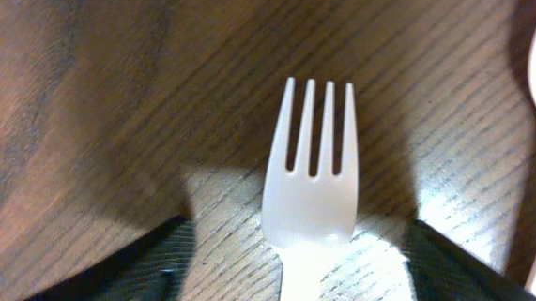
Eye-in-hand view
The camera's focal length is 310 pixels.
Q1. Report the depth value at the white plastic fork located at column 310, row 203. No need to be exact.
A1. It's roughly 9 cm from the lens.

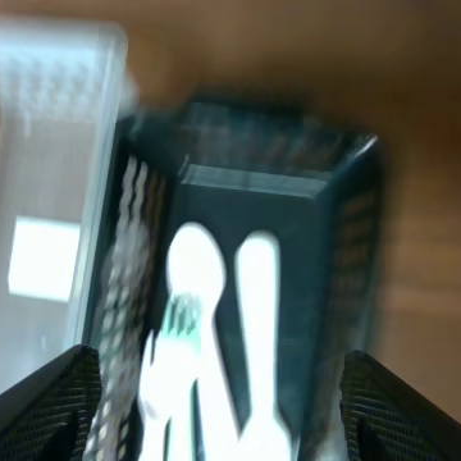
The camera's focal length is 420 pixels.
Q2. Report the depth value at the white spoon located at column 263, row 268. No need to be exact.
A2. It's roughly 26 cm from the lens.

